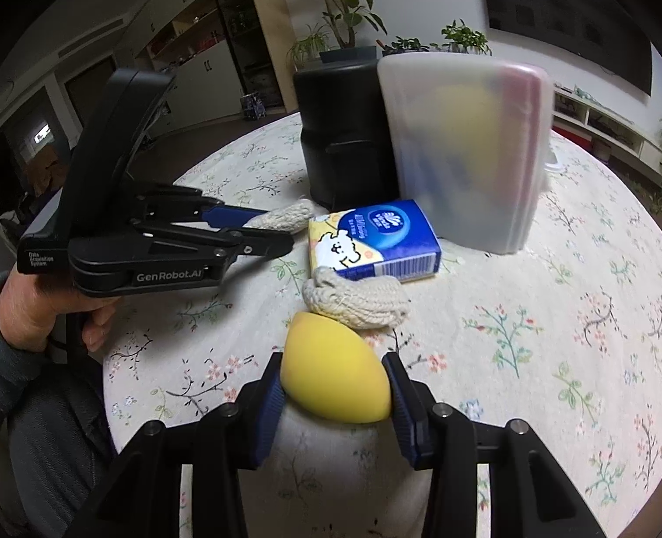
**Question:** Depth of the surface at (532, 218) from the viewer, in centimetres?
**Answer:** 14.2

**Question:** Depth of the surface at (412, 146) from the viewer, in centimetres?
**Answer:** 14.7

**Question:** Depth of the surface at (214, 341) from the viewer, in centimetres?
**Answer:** 15.5

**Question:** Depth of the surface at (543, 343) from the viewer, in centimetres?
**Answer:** 11.2

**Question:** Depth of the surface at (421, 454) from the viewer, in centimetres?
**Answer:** 5.7

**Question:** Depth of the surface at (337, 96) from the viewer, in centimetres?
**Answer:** 15.2

